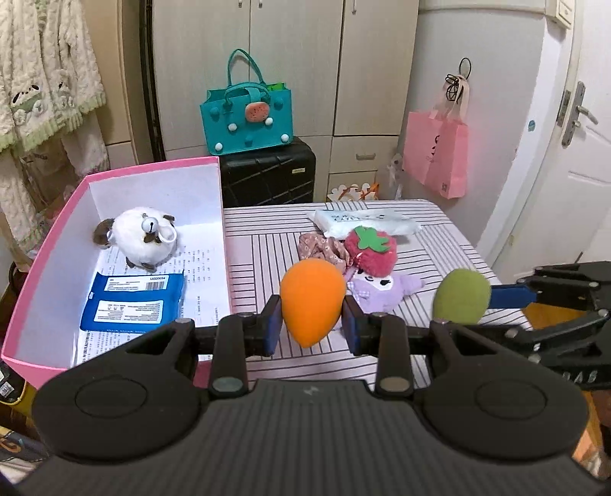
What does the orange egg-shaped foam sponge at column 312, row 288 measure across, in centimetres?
3.3
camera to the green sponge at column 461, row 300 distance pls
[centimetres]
16.5
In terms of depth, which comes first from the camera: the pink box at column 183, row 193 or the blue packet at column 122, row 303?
blue packet
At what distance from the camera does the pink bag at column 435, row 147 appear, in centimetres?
93.2
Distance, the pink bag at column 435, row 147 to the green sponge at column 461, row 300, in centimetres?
92.4
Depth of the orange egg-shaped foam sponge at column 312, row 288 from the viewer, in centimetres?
14.9
